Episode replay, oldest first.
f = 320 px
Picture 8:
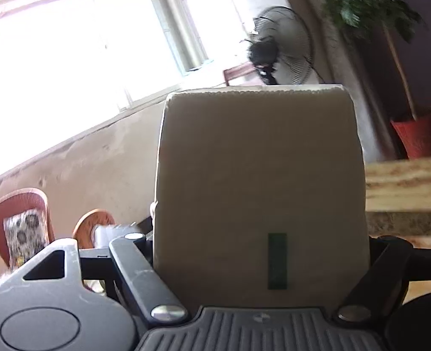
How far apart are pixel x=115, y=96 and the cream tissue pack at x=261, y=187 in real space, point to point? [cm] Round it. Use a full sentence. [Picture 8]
The distance separating pixel x=115, y=96 and the cream tissue pack at x=261, y=187 is roughly 271 cm.

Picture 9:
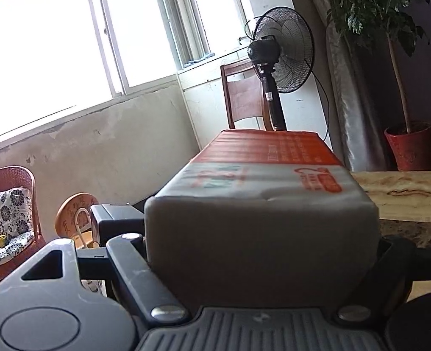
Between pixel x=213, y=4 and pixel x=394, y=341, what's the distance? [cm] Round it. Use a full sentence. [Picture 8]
Measured in 3D, the distance from pixel x=213, y=4 to pixel x=394, y=341 is 287 cm.

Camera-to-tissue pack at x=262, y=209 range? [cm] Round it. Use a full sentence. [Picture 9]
Looking through the camera, the tissue pack at x=262, y=209 is about 8 cm away.

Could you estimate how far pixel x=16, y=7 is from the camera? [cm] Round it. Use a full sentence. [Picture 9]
The range from the camera to pixel x=16, y=7 is 195 cm.

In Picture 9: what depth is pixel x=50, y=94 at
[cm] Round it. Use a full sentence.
The distance between the lens and pixel x=50, y=94 is 222 cm.

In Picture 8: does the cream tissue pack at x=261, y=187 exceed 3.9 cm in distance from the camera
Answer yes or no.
yes

